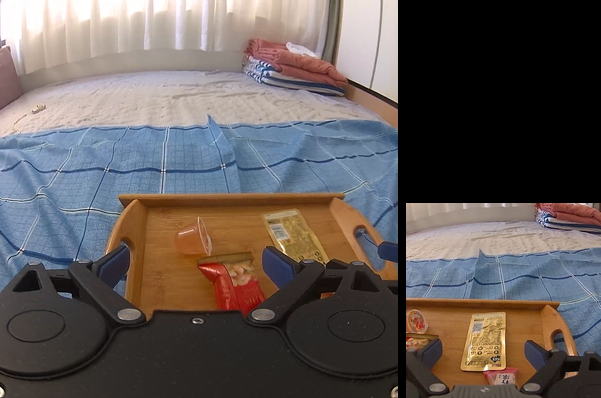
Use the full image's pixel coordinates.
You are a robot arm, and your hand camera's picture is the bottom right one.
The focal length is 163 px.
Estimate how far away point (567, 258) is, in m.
0.516
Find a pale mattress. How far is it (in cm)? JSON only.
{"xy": [487, 238], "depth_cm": 85.9}
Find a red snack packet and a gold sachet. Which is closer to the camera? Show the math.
Red snack packet: at (418, 340), depth ≈ 22.5 cm
Gold sachet: at (485, 339), depth ≈ 25.7 cm
Comparison: 22.5 < 25.7
Closer to the camera: red snack packet
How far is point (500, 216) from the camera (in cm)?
132.4
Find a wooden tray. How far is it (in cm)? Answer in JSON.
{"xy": [557, 320], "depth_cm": 25.5}
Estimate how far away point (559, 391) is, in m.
0.051
